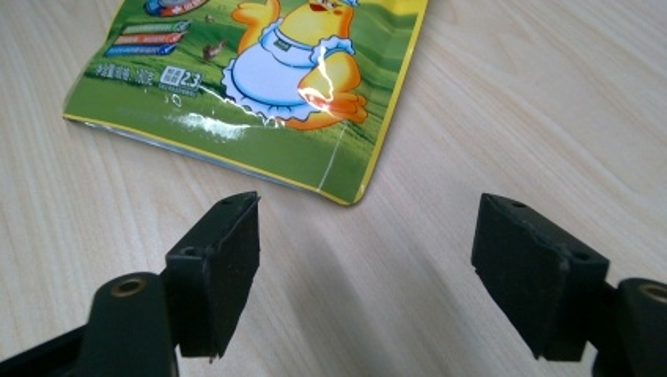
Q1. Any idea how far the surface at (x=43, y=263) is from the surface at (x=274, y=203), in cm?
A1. Approximately 9.1 cm.

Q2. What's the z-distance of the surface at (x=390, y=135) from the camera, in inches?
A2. Approximately 5.9 in.

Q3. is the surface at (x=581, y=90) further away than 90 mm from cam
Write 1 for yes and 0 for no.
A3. 1

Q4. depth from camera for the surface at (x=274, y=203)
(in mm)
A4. Approximately 138 mm.

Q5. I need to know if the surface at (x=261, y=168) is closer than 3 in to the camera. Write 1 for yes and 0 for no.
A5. 0

